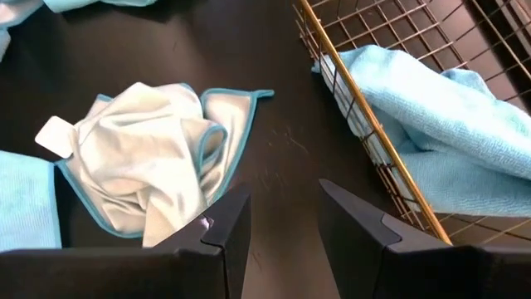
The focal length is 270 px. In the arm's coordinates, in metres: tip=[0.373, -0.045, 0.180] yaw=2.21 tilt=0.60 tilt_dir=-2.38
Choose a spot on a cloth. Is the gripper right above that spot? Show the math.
Cloth: at (158, 140)
Spot straight below the gripper: (289, 206)
Gap right in the image ≈ -0.120 m
Gap up in the image ≈ 0.058 m
Image right, in the arm's axes = (cos(yaw), sin(yaw)) = (cos(2.21), sin(2.21)) = (-0.597, 0.803)
Image up, in the arm's axes = (-sin(yaw), cos(yaw)) = (-0.803, -0.597)
Move = gap right · image right + gap up · image up = -0.120 · (-0.597, 0.803) + 0.058 · (-0.803, -0.597) = (0.025, -0.131) m
New position = tip + move = (0.373, -0.045) + (0.025, -0.131) = (0.398, -0.176) m
Distance to move = √(0.025² + (-0.131)²) = 0.133 m
Lined up (within 0.02 m)? 0.133 ≥ 0.02, so no
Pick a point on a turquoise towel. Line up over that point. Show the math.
Turquoise towel: at (28, 208)
Spot straight below the gripper: (289, 206)
Gap right in the image ≈ -0.255 m
Gap up in the image ≈ -0.003 m
Image right, in the arm's axes = (cos(yaw), sin(yaw)) = (cos(2.21), sin(2.21)) = (-0.597, 0.803)
Image up, in the arm's axes = (-sin(yaw), cos(yaw)) = (-0.803, -0.597)
Move = gap right · image right + gap up · image up = -0.255 · (-0.597, 0.803) + (-0.003) · (-0.803, -0.597) = (0.155, -0.203) m
New position = tip + move = (0.373, -0.045) + (0.155, -0.203) = (0.528, -0.248) m
Distance to move = √(0.155² + (-0.203)²) = 0.255 m
Lined up to begin with (within 0.02 m)? 0.255 ≥ 0.02, so no
